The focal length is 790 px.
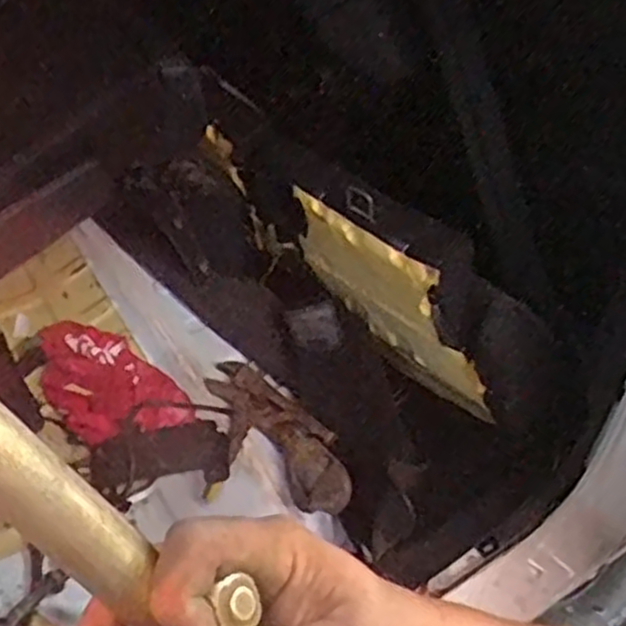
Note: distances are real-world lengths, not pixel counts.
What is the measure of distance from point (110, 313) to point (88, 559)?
943 mm

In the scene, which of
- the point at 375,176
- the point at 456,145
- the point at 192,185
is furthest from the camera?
the point at 192,185

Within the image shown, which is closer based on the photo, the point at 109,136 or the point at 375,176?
the point at 375,176

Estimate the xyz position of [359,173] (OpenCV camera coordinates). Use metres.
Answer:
(0.066, -0.197, 1.109)

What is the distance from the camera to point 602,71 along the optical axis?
739mm

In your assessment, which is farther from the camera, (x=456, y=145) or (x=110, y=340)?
(x=110, y=340)

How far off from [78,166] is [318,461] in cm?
64.9

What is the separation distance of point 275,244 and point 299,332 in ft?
0.520

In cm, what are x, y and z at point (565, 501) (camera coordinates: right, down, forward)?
(38.5, 28.7, 120.1)

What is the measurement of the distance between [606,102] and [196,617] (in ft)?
2.230

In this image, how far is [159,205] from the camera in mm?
1226

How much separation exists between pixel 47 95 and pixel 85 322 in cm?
36.3

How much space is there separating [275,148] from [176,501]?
1.691 ft

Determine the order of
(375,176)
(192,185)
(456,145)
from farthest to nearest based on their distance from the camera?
(192,185)
(375,176)
(456,145)

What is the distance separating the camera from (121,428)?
1045mm

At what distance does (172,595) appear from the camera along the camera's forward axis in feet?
0.976

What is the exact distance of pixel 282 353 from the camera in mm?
1136

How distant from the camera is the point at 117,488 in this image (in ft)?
3.340

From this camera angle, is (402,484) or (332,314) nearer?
(402,484)

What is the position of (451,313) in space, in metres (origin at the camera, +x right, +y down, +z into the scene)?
(0.197, 0.001, 1.116)

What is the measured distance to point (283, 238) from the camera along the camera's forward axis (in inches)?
47.76

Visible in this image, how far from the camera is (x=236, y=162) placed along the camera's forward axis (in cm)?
118.4

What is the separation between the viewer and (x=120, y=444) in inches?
40.67
